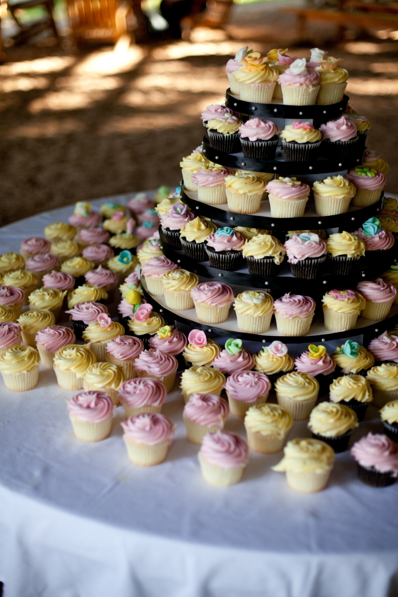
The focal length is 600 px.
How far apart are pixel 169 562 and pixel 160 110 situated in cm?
784

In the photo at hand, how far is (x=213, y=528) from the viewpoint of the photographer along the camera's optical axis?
1748mm

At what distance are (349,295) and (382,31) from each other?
1278cm

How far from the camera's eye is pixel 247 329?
7.75ft

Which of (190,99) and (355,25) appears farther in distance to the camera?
(355,25)

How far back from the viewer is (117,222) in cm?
376

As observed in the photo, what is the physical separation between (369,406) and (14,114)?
7.57 m

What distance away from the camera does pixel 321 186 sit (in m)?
2.29

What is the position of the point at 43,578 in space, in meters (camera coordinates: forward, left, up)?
(1.89, 0.49, -0.88)

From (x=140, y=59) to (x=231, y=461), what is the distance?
10333mm

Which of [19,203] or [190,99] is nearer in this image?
[19,203]

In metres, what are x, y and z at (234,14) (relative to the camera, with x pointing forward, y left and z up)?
(14.32, -0.85, 6.76)

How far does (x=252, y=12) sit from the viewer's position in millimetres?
14711

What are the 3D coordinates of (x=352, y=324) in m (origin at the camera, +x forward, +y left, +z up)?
(2.33, -0.60, -0.10)

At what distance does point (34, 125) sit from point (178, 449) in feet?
23.1

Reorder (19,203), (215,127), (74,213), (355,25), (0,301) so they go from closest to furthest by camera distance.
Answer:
1. (215,127)
2. (0,301)
3. (74,213)
4. (19,203)
5. (355,25)

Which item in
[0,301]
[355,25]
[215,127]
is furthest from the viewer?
[355,25]

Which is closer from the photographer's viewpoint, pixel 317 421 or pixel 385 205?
pixel 317 421

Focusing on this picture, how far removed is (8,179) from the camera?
663 centimetres

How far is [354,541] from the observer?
5.59ft

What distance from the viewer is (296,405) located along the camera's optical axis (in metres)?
2.18

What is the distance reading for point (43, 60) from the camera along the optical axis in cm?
1073

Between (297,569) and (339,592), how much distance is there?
0.48 feet
